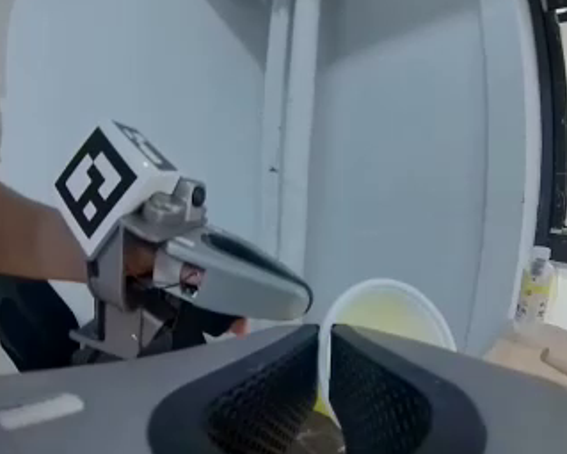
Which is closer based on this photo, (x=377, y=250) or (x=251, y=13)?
(x=377, y=250)

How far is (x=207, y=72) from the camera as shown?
3.654 ft

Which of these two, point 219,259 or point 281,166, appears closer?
point 219,259

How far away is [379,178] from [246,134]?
728 mm

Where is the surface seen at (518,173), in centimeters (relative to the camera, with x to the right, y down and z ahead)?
(51.6, -10.7, 45.0)

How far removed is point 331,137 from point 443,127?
46.8cm

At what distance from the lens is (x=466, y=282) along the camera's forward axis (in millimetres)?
596

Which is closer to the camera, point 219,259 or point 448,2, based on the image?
point 219,259

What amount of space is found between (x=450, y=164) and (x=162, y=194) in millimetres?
681

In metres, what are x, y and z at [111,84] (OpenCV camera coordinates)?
(-0.735, -0.560, 0.945)

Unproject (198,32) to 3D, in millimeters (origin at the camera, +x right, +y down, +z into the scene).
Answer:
(-426, -879, 1049)

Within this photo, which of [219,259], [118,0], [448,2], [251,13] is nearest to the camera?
[219,259]

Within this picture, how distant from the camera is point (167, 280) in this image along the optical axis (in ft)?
0.557

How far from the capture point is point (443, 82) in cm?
58.1

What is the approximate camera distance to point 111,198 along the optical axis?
149 millimetres

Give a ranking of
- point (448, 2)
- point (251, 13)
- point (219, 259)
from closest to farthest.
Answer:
point (219, 259) < point (448, 2) < point (251, 13)

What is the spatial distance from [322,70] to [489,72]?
0.708m

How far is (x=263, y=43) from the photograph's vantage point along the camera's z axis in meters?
1.198

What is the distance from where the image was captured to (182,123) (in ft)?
3.666

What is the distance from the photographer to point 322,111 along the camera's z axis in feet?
3.377

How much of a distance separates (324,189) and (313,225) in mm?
165

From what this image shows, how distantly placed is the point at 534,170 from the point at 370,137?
0.508 m

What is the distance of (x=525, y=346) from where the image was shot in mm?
400
